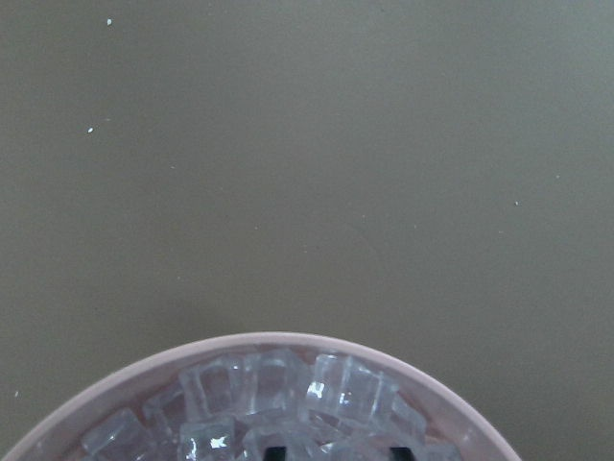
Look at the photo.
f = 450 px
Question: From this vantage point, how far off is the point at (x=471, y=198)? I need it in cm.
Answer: Around 25.7 centimetres.

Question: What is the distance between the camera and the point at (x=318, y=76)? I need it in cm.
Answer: It's about 25.9 centimetres away.

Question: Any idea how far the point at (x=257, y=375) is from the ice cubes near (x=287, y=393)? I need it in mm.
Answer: Roughly 12 millimetres.

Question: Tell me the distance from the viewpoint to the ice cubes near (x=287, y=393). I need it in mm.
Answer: 146 millimetres from the camera.

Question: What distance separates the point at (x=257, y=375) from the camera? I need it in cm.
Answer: 14.3 centimetres.

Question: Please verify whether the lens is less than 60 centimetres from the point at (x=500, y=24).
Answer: Yes.

